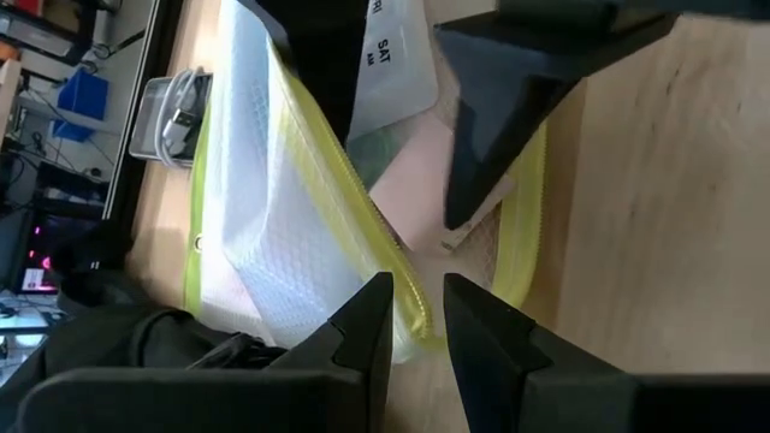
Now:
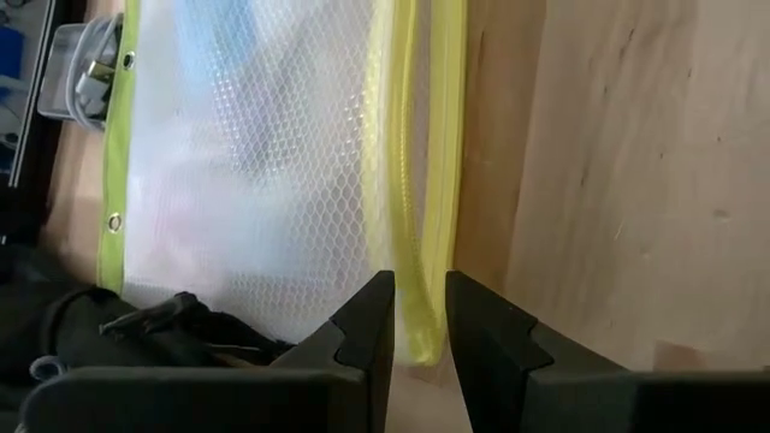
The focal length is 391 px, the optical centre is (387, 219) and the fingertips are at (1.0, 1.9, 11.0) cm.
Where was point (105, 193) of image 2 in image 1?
[192, 217]
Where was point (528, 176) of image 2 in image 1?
[578, 208]
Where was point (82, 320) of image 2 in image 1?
[165, 337]
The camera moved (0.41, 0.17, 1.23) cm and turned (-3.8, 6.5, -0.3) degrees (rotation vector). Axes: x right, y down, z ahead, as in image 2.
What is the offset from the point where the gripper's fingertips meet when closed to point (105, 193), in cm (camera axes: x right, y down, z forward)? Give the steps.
Same point in image 1: (192, 217)
Lens distortion: small, but the parallax is too slight for a reliable depth
Depth by eye ≈ 25.4 cm
Right of the camera ≈ -18.6 cm
Down from the camera ≈ -1.8 cm
Offset = (right, down, depth) − fingertips = (-18.6, -1.8, 25.4) − (1.0, 1.9, 11.0) = (-19.6, -3.7, 14.4) cm
If I closed now, would that point be between the fingertips? no
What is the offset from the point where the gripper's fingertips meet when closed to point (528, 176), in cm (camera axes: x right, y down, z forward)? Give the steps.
Same point in image 1: (578, 208)
Lens distortion: small
Without the rotation = (578, 208) rotated by (3.8, -6.5, 0.3) degrees = (526, 184)
Parallax in y = 184 − 176 = 8 px, too small to triangulate
Depth by eye ≈ 13.6 cm
Right of the camera = (x − centre x) × depth / focal length = (528 − 387) × 13.6 / 391 = 4.9 cm
Down from the camera = (y − centre y) × depth / focal length = (176 − 219) × 13.6 / 391 = -1.5 cm
Offset = (right, down, depth) − fingertips = (4.9, -1.5, 13.6) − (1.0, 1.9, 11.0) = (3.9, -3.4, 2.6) cm
If I closed now, would that point be between the fingertips? no
